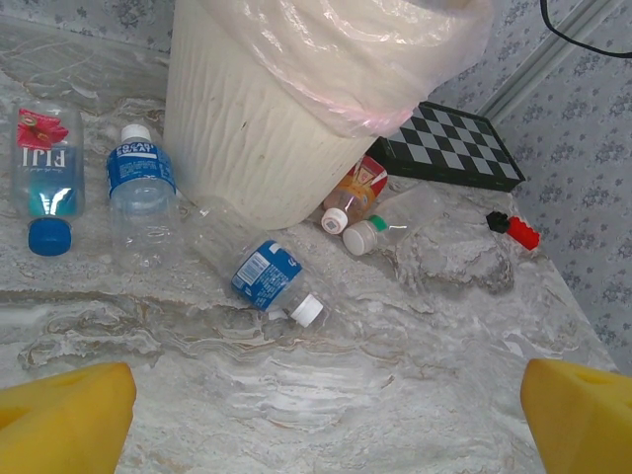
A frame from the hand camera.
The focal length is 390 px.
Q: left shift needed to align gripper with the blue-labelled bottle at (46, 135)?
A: Yes.
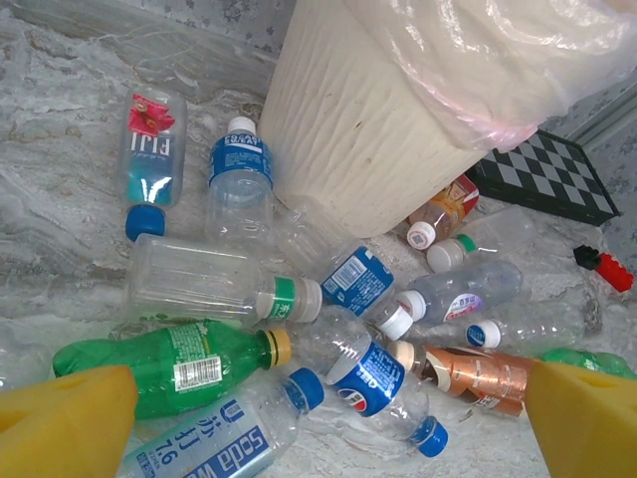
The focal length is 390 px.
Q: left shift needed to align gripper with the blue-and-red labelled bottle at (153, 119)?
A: Yes.
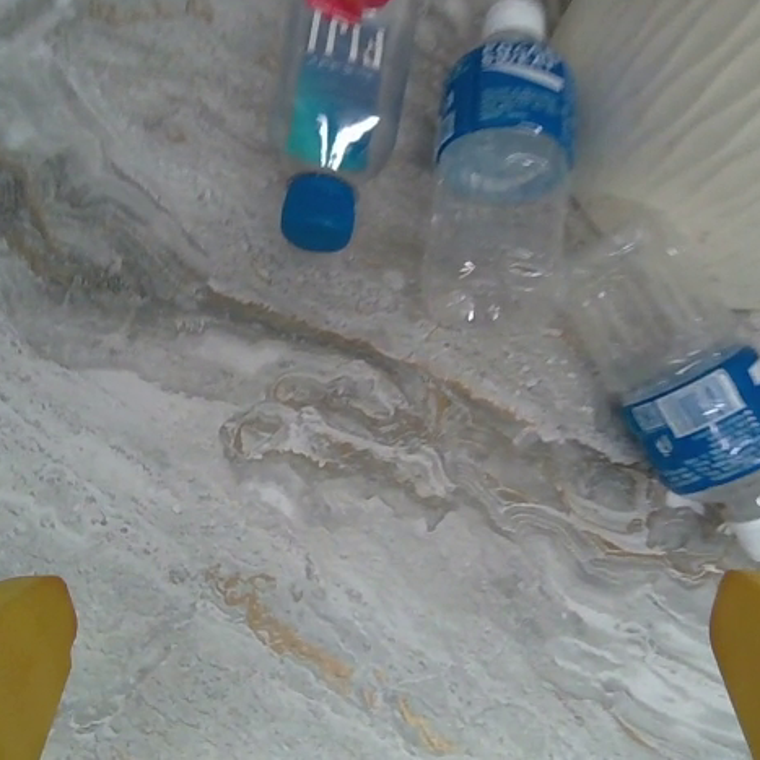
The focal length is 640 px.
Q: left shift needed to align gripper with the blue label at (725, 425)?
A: No.
